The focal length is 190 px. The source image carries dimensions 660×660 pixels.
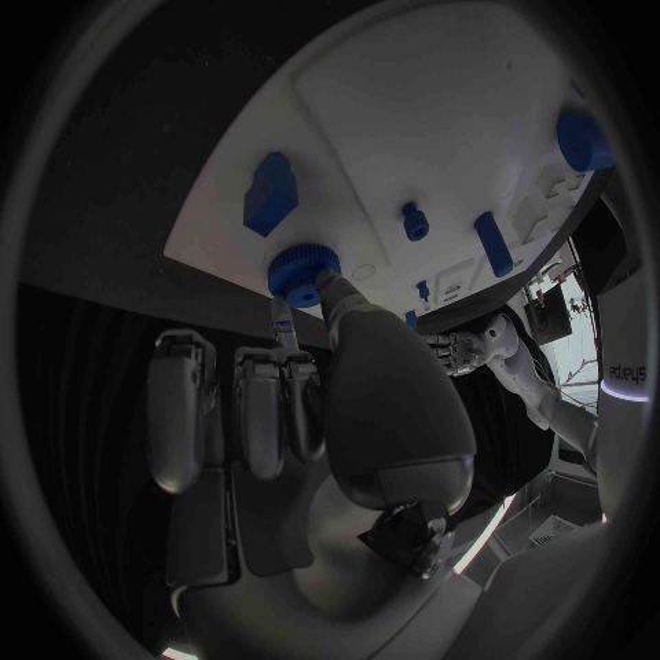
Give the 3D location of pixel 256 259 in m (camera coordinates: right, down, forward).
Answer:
(-0.050, -0.040, 0.124)

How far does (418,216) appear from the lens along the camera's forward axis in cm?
8.2

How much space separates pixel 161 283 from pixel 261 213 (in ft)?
0.412

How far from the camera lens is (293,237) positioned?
113mm

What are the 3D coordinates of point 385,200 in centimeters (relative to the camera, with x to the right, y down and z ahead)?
(3.1, -5.3, 8.2)

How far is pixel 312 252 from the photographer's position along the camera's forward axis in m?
0.121

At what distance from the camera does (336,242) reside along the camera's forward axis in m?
0.126

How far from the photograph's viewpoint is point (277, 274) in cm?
12.6

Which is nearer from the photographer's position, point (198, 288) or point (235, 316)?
point (198, 288)

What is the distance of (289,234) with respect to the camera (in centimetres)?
11.1

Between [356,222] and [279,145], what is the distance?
64 mm

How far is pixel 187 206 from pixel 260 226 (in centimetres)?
5.0

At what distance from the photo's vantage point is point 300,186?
8.2 centimetres

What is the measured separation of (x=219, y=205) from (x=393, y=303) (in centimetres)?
24.1

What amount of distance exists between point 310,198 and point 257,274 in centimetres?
7.0

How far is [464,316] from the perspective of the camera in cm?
50.5

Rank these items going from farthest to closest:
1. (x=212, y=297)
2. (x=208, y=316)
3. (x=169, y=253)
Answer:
(x=208, y=316), (x=212, y=297), (x=169, y=253)

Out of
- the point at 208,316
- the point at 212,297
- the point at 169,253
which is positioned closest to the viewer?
the point at 169,253

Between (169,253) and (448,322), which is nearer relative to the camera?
(169,253)

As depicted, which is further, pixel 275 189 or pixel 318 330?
pixel 318 330

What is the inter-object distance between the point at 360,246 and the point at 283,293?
0.067m

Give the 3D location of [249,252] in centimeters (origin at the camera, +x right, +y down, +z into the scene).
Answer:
(-5.2, -4.2, 11.5)

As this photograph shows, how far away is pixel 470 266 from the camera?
0.181 metres
